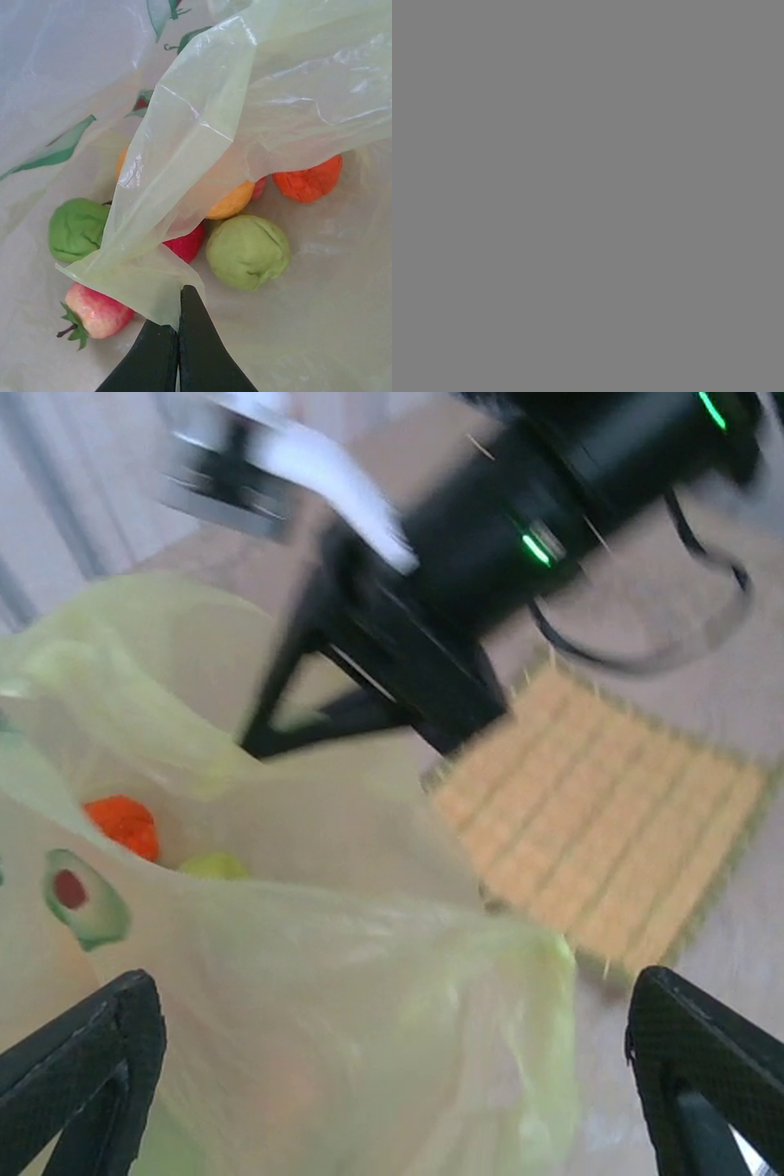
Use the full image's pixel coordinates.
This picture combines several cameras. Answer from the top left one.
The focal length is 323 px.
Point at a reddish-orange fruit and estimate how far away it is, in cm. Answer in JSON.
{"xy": [309, 181], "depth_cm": 27.1}
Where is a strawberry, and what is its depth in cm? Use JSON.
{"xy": [97, 314], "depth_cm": 26.2}
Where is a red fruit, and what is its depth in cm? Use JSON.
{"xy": [190, 241], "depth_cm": 27.2}
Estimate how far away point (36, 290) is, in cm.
34.6
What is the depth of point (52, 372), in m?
0.30
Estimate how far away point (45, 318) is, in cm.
32.9
